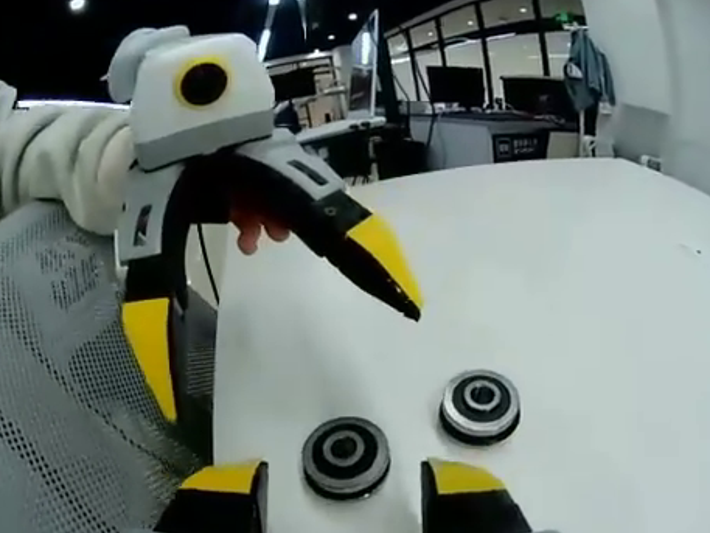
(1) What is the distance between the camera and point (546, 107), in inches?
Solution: 78.4 in
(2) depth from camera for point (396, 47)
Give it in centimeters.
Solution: 450.1 cm
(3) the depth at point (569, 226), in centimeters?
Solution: 35.7 cm
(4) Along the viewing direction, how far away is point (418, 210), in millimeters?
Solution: 452 mm
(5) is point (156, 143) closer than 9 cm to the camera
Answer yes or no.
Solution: no
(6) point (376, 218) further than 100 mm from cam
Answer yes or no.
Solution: yes
